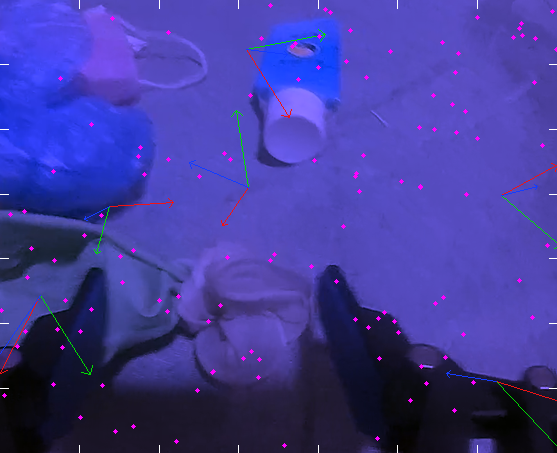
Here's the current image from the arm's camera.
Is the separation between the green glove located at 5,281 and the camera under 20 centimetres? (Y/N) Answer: Y
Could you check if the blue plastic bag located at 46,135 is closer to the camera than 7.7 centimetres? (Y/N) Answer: N
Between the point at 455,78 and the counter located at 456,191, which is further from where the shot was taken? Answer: The point at 455,78
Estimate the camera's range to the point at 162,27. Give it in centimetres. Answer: 28.0 centimetres
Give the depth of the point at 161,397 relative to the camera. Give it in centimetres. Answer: 13.1 centimetres
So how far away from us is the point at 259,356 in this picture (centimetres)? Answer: 12.6 centimetres
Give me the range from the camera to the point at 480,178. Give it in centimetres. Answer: 18.5 centimetres
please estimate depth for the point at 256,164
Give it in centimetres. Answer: 19.5 centimetres
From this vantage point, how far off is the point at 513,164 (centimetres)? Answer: 18.8 centimetres
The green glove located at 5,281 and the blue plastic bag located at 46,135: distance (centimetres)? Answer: 5.8 centimetres
